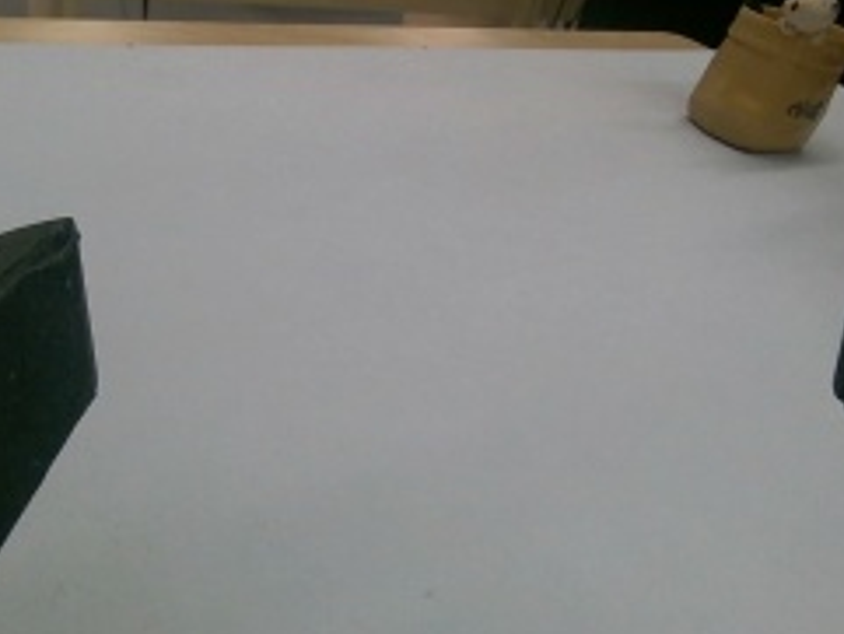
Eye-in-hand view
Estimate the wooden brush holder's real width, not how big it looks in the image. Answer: Around 7.3 centimeters
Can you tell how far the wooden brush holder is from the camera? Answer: Around 45.2 centimeters
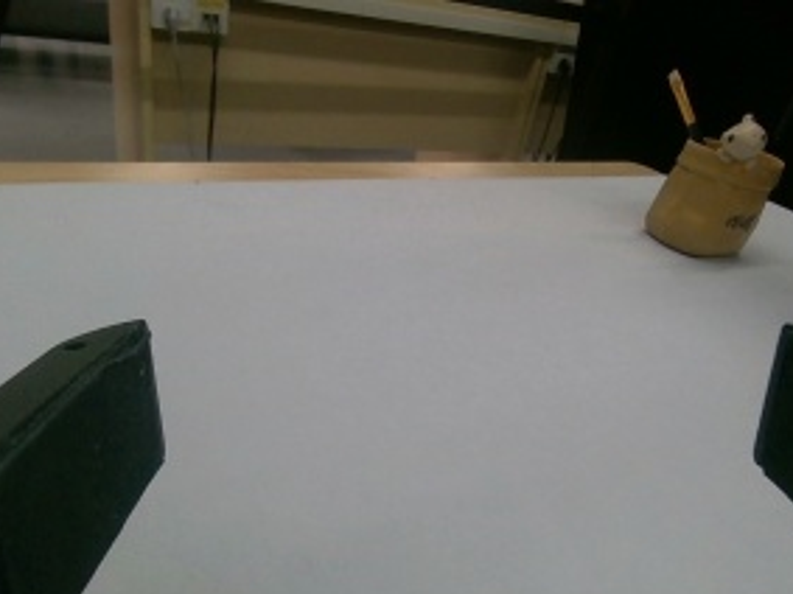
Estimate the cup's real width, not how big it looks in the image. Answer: Around 7.3 centimeters
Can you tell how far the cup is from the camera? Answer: Around 45.2 centimeters
